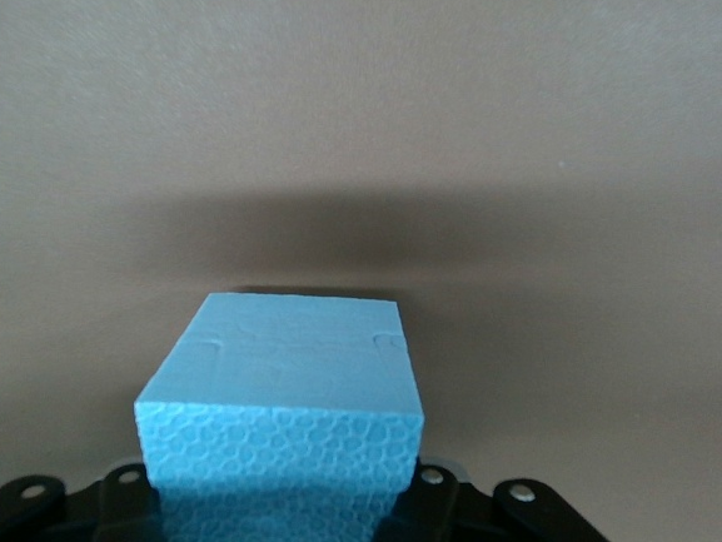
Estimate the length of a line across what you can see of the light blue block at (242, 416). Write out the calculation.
Actual size ≈ 5.9 cm
Edge pixels: (137, 417), (422, 415)
Apparent size = √((422 − 137)² + (417 − 415)²) = 285 px
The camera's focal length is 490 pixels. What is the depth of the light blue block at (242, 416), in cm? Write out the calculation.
Depth = focal length × actual size ÷ apparent size = 490 × 5.9 ÷ 285 = 10.1 cm
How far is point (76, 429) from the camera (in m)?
0.175
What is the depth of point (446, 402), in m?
0.188
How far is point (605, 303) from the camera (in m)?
0.185
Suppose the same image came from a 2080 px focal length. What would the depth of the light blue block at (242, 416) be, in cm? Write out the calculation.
Depth = focal length × actual size ÷ apparent size = 2080 × 5.9 ÷ 285 = 43.1 cm
